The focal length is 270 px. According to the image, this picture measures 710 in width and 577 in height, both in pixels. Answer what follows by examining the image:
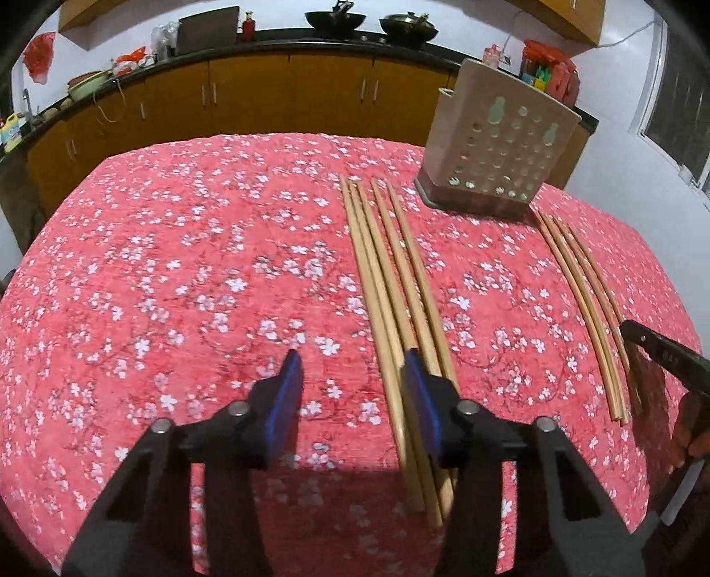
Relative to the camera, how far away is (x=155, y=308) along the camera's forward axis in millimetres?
138

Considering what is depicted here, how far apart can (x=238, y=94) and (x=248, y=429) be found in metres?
1.373

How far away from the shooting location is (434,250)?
0.203m

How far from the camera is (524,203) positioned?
0.793ft

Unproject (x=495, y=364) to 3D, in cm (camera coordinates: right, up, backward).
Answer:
(8.6, -4.6, -14.6)

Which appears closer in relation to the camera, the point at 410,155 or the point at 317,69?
the point at 410,155

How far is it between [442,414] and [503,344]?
0.104 metres

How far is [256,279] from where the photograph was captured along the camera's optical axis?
0.162m

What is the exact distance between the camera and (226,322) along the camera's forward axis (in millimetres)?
142

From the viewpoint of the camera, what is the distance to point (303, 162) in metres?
0.263

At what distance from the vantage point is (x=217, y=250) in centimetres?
17.3

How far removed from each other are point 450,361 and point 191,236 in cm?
19.8

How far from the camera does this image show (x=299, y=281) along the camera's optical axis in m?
0.166

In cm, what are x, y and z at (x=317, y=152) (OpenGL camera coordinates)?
(-4.2, 15.7, -28.4)

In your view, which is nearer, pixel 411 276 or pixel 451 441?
pixel 451 441

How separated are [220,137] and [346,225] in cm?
25.0

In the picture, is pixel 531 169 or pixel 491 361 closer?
pixel 491 361

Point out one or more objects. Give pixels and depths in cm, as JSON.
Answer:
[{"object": "beige perforated utensil holder", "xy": [495, 150], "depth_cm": 19.0}, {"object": "red flowered tablecloth", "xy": [178, 289], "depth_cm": 14.9}]
